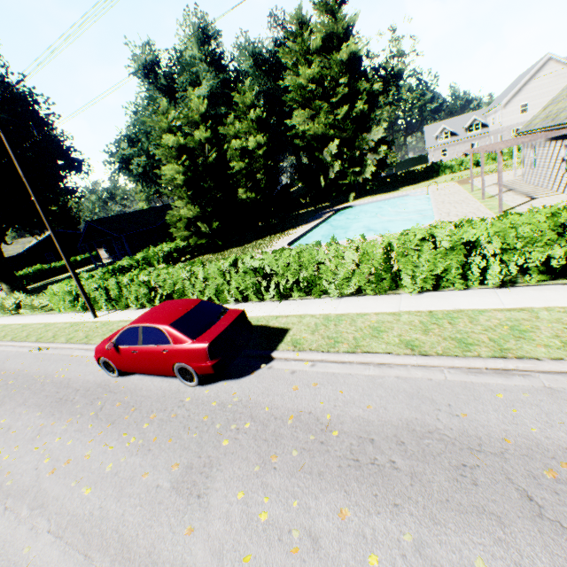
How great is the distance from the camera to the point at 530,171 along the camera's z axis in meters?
19.2

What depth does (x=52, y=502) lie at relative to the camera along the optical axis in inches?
182

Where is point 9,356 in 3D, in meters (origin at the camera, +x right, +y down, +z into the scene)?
(-11.93, 3.18, 12.34)

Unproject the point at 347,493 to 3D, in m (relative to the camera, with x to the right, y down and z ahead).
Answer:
(0.82, 2.69, 3.63)

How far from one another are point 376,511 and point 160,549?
8.91 feet

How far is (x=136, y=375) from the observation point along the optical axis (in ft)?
26.1

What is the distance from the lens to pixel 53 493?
15.7ft

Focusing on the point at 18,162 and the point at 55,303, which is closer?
the point at 18,162

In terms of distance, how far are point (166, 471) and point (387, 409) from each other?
376 centimetres

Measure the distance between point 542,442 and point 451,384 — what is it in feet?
4.49

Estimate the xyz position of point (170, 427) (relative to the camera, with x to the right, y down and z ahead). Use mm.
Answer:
(-2230, 2843, 5598)

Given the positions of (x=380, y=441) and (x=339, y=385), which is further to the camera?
(x=339, y=385)

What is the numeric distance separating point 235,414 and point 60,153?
43.1 m

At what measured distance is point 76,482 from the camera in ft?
16.0

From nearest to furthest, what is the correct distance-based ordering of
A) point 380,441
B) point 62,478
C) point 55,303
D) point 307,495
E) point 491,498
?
point 491,498 → point 307,495 → point 380,441 → point 62,478 → point 55,303

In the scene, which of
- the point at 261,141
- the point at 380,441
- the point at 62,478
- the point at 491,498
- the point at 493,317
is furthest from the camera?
the point at 261,141

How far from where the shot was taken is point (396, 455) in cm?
394

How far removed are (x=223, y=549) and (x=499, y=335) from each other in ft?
19.2

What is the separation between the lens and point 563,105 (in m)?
15.9

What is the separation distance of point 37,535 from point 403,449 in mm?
5449

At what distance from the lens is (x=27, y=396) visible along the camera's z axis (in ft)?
27.4

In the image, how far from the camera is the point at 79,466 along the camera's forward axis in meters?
5.22
